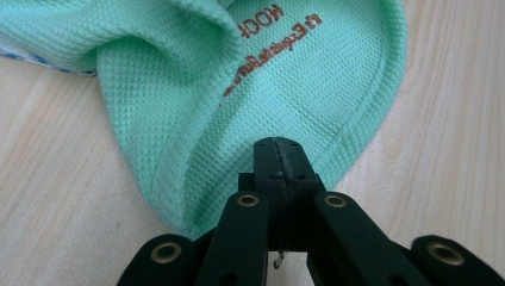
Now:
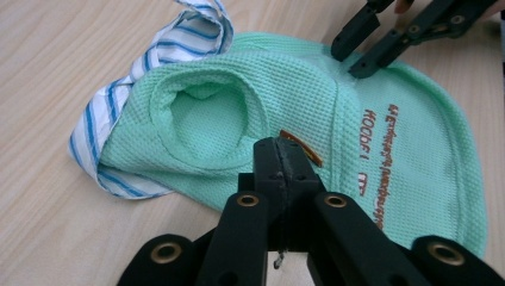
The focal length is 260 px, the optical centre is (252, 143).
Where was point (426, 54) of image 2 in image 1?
out of view
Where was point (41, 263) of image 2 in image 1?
out of view
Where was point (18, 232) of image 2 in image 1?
out of view
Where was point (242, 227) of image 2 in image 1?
on the gripper
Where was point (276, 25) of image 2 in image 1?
out of view
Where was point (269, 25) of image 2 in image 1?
out of view
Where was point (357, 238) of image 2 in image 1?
on the gripper
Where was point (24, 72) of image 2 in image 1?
out of view
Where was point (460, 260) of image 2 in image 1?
on the gripper
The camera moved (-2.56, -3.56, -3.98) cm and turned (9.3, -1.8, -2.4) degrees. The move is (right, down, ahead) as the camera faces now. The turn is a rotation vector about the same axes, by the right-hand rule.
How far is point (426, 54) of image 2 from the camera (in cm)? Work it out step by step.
Match in image 1: out of view, so can't triangulate
Depth ≈ 23.6 cm
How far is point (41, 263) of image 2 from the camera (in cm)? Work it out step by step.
Match in image 1: out of view, so can't triangulate
Depth ≈ 13.4 cm
